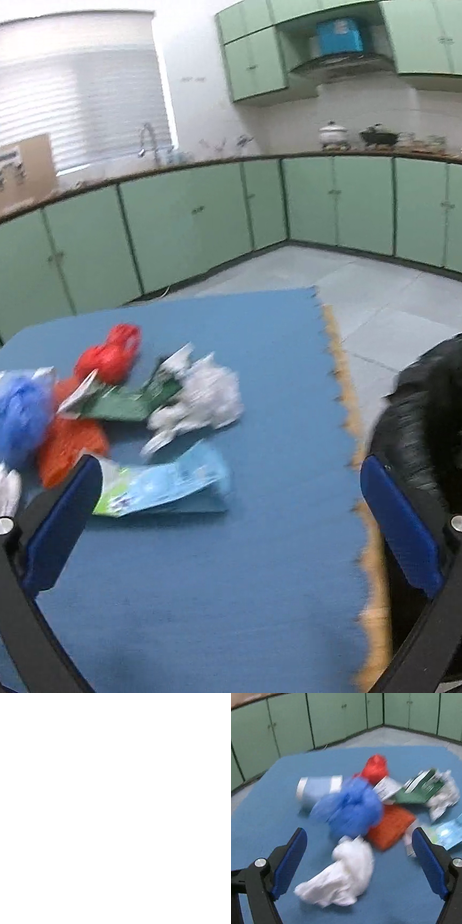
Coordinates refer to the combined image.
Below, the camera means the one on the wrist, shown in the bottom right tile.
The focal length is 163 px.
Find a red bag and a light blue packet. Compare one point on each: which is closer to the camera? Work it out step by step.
Red bag: at (376, 767), depth ≈ 30.3 cm
Light blue packet: at (455, 831), depth ≈ 20.6 cm
Depths: 20.6 < 30.3
Closer: light blue packet
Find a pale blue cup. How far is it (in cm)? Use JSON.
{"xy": [316, 791], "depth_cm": 26.0}
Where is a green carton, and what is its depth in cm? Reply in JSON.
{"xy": [420, 789], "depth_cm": 26.6}
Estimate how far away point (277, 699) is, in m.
1.244
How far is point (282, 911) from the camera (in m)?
0.135
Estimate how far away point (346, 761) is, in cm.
42.6
